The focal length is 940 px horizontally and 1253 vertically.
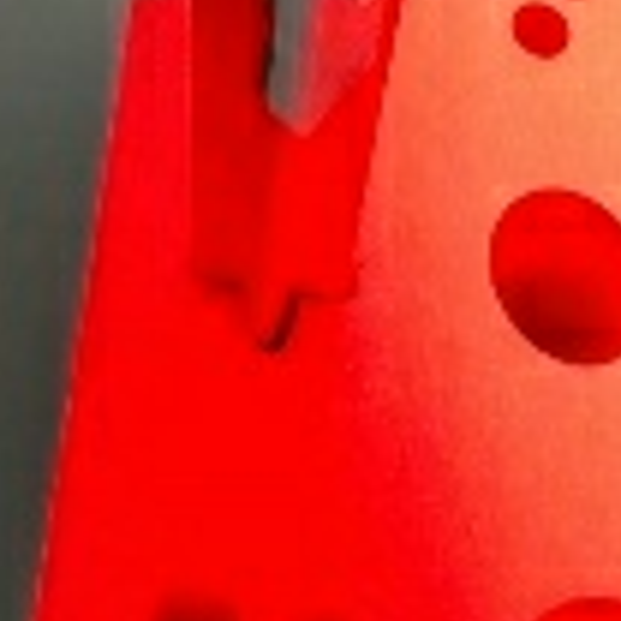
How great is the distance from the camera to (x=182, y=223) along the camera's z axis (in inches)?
8.42

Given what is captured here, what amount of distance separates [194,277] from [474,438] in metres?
0.06

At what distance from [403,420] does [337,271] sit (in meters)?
0.03

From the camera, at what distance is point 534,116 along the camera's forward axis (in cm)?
23.6

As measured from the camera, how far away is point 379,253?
21.6 centimetres

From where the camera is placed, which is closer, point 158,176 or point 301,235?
point 301,235

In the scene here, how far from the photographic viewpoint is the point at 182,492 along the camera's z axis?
0.19m

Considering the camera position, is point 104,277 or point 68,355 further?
point 68,355

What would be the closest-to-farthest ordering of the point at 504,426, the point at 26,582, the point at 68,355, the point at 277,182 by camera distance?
the point at 277,182 → the point at 504,426 → the point at 26,582 → the point at 68,355

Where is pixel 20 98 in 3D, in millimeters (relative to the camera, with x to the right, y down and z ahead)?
(-92, -50, 287)

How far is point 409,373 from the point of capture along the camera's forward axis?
204 millimetres

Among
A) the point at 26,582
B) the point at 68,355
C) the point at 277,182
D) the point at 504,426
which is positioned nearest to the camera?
the point at 277,182

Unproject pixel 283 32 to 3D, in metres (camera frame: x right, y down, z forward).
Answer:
(-0.004, -0.031, 0.140)

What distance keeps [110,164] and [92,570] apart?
0.245 ft

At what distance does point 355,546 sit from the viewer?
0.618 ft

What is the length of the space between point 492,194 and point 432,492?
6.0cm

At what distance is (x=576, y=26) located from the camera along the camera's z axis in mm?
249

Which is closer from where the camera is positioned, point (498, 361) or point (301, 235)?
point (301, 235)

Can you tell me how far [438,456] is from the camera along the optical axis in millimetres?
198

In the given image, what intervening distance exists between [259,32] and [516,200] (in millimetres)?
95

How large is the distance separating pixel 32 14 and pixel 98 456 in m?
0.16

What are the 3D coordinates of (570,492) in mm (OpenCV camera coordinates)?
(51, 27, 198)

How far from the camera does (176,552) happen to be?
18.4 cm
